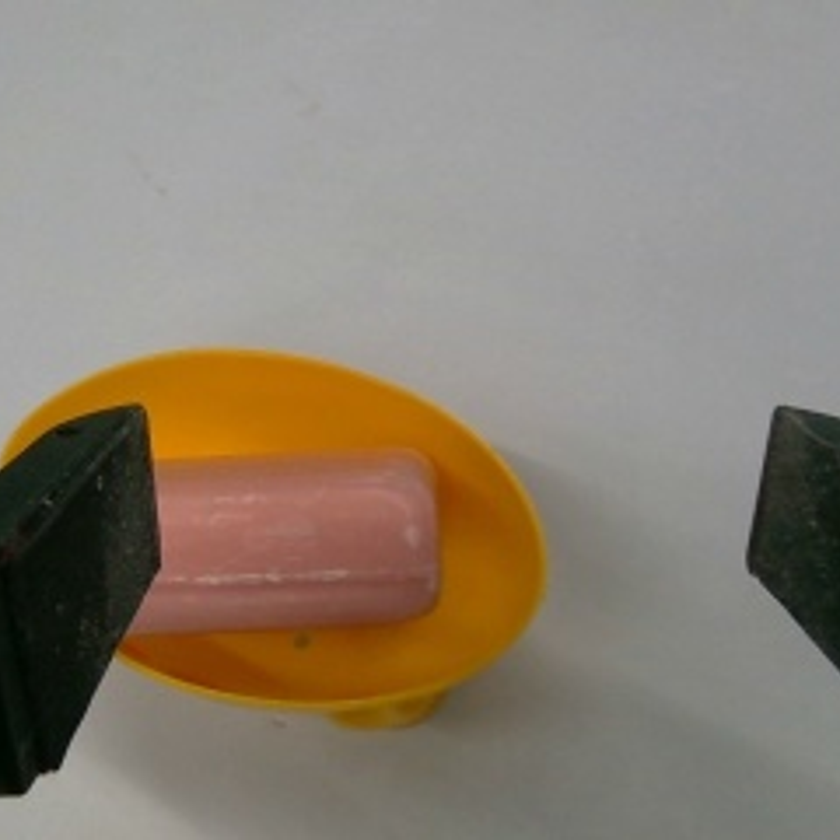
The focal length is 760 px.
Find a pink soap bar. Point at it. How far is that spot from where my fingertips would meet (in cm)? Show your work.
Where the fingertips would meet: pixel (450, 463), depth ≈ 11.2 cm
Pink soap bar: pixel (295, 533), depth ≈ 13.5 cm
Forward = object depth - fingertip depth = 13.5 - 11.2 = 2.3 cm
Right of the fingertips ≈ -2.6 cm
Down from the fingertips ≈ 1.4 cm
Distance = sqrt(forward^2 + right^2 + down^2) = sqrt(2.3^2 + (-2.6)^2 + 1.4^2) = 3.7 cm
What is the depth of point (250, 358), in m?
0.184
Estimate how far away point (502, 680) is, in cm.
18.8
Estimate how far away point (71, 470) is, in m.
0.079
